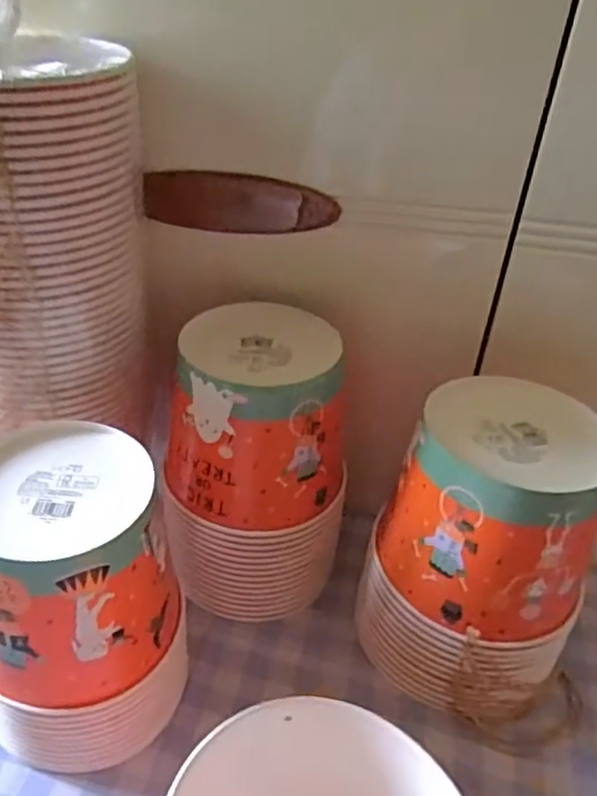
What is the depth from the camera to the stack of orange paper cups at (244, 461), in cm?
58.3
